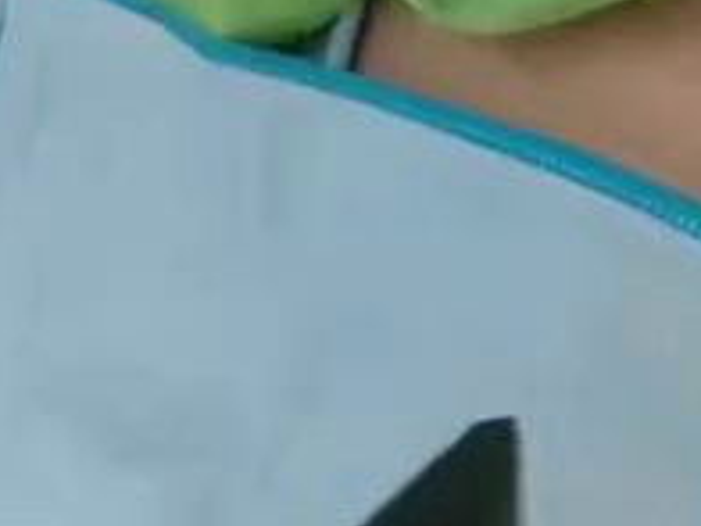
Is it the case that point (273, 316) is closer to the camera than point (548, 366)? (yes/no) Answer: No
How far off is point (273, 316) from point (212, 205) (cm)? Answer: roughly 4.3 centimeters
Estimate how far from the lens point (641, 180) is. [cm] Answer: Looks like 22.2 centimeters.
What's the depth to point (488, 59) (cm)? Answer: It's roughly 25.8 centimeters from the lens.
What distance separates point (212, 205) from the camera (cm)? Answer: The camera is 32.2 centimeters from point (212, 205).
